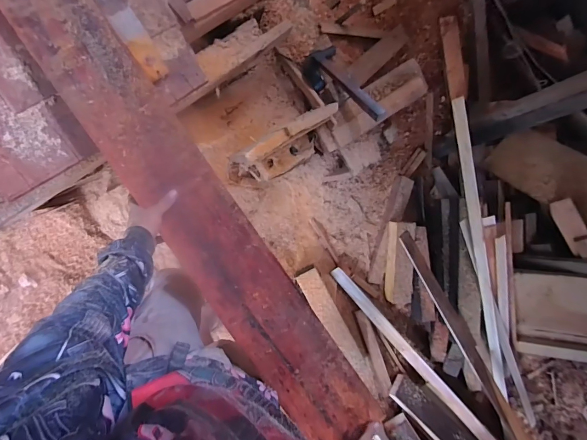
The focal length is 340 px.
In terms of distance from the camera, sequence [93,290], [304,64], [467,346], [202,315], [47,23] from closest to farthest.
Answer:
[93,290] < [47,23] < [202,315] < [304,64] < [467,346]

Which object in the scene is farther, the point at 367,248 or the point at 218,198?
the point at 367,248

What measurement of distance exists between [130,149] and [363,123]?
0.68 metres

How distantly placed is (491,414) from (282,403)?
1.27 metres

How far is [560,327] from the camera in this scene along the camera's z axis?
140.2cm

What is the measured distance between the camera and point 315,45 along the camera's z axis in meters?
1.05

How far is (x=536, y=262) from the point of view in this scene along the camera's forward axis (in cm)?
140.0

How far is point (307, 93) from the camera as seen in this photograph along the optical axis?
1022mm

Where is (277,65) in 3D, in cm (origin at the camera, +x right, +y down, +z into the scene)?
(-5.5, -48.5, 105.3)

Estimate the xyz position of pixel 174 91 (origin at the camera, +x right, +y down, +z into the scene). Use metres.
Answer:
(-0.260, -0.281, 0.715)

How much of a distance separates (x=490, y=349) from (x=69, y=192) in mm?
1648

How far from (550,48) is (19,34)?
5.510 ft

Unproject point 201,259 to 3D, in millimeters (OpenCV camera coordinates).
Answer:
(-179, 73, 646)

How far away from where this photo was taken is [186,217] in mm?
631

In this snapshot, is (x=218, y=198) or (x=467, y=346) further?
(x=467, y=346)

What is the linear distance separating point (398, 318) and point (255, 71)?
42.84 inches

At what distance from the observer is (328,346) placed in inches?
27.32

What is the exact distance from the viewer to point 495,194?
133.2 cm

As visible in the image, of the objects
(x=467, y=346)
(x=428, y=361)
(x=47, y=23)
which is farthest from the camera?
(x=428, y=361)

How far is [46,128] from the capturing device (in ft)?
2.16

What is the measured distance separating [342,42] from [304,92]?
0.31m

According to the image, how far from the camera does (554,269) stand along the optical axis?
4.459ft

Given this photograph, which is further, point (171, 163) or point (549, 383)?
point (549, 383)
